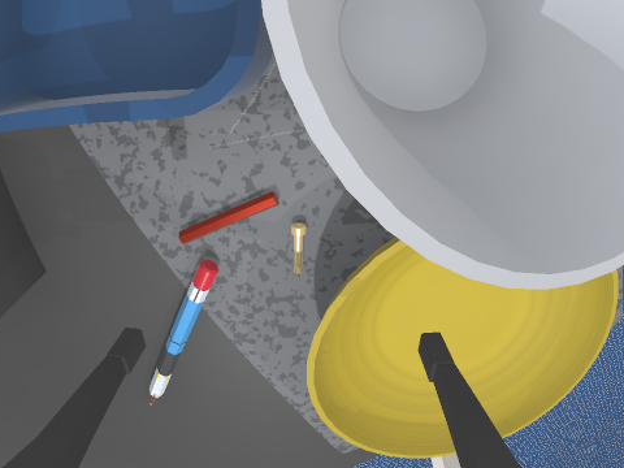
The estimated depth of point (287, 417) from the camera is 219 mm.
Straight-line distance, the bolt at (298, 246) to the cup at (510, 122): 97 mm.
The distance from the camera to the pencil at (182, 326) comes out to 173 mm.
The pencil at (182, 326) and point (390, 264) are 104 mm apart.
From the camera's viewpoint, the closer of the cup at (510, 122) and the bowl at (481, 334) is the cup.
